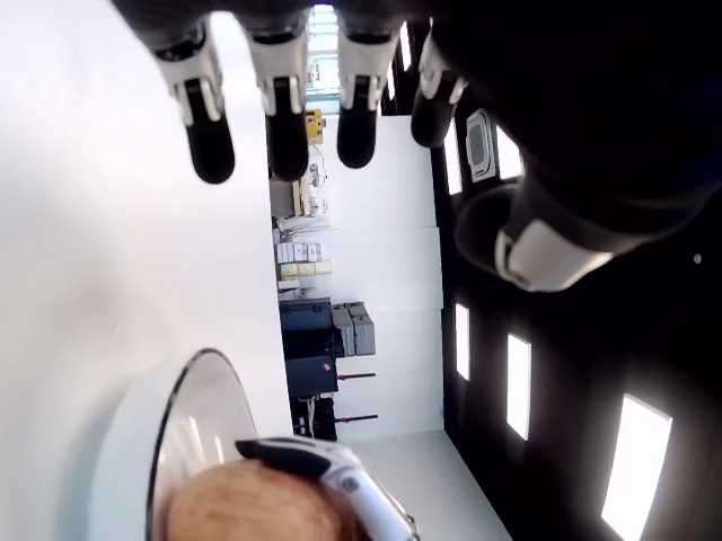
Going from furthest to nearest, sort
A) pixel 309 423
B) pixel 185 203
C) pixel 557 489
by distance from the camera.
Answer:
pixel 309 423 > pixel 557 489 > pixel 185 203

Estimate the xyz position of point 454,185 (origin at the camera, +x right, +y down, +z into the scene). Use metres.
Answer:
(0.834, -0.765, 4.040)

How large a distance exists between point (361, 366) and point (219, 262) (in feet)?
13.379

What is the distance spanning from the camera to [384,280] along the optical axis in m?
4.263

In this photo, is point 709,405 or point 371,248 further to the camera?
point 371,248

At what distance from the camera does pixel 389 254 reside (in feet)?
13.899

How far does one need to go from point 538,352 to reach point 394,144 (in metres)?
2.179

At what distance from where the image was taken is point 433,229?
4.254 m

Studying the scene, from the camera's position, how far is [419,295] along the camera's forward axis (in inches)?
169.96

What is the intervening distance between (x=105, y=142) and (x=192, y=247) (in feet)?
0.374

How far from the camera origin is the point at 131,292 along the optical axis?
6.13 inches

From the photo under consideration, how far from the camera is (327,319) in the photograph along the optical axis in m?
3.798

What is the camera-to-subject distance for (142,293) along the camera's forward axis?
0.550 ft

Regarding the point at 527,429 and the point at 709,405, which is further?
the point at 527,429

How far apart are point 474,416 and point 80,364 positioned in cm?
404.9

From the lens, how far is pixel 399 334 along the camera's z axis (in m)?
4.302

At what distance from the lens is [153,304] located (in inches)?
7.04

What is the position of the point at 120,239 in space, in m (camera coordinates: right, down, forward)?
(-0.084, -0.012, 0.149)

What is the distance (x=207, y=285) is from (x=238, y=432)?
0.105 metres

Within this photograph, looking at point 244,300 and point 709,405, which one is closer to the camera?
point 244,300

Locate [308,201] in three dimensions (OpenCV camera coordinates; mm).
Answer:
(-434, -620, 4069)

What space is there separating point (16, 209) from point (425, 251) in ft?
13.929

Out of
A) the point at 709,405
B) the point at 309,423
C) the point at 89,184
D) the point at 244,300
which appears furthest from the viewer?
the point at 309,423
